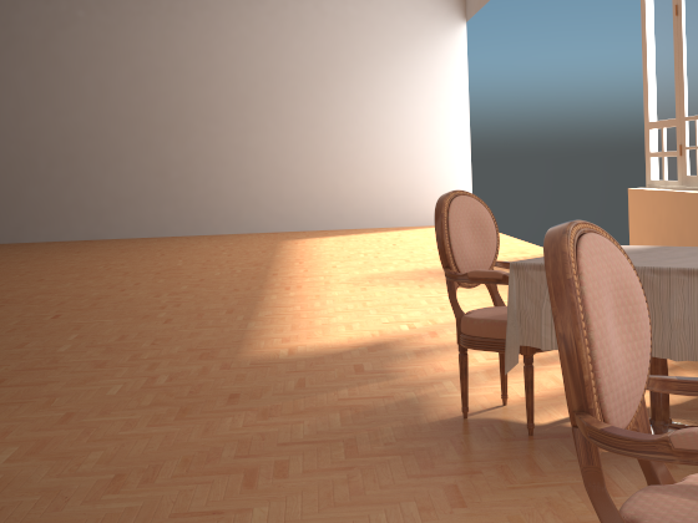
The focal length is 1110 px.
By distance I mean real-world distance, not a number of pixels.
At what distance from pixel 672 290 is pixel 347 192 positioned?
50.1ft

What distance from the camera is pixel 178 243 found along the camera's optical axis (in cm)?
1681

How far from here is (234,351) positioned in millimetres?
6517

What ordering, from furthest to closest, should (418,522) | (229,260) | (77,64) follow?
(77,64)
(229,260)
(418,522)

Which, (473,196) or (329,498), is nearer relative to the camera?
(329,498)

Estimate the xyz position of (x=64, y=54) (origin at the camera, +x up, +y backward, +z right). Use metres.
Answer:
(3.41, -18.38, -4.66)

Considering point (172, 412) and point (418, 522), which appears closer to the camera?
point (418, 522)

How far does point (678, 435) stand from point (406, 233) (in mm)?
15324

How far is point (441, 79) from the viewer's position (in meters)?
18.6

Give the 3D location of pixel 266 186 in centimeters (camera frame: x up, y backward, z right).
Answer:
(127, -1867, -138)

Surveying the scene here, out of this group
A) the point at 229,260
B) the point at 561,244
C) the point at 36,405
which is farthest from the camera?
the point at 229,260

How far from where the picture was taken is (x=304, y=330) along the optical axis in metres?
7.23

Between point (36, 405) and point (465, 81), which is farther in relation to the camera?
point (465, 81)

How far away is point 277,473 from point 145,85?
50.4 ft

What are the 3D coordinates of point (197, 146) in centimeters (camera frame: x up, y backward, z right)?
(193, -1858, -251)

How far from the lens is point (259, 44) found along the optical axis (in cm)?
1848

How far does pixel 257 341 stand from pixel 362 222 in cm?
1201

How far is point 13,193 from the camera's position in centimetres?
1855

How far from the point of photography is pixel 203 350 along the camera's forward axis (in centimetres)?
662

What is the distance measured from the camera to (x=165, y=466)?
13.3ft

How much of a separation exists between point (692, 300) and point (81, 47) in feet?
53.3

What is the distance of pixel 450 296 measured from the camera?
4.53 m

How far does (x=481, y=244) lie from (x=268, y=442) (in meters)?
1.19
